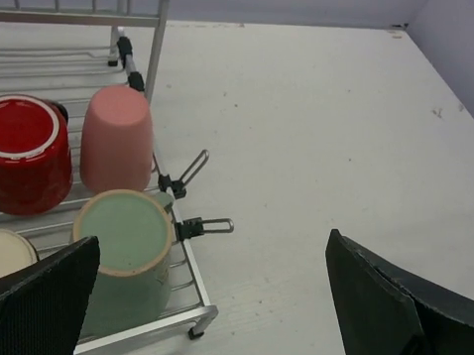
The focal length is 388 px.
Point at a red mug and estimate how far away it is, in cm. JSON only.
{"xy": [17, 150], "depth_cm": 32.1}
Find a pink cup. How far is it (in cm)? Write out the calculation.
Location: (116, 137)
Edge pixels: (82, 139), (152, 139)
Size in pixels = 152 - 82 = 70 px
Physical size ≈ 6.6 cm
Depth = focal length × physical size / size in pixels = 388 × 6.6 / 70 = 36.6 cm
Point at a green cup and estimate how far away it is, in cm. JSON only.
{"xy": [123, 249], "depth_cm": 27.7}
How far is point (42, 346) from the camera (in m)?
0.113
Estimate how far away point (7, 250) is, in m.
0.276
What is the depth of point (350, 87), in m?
0.732
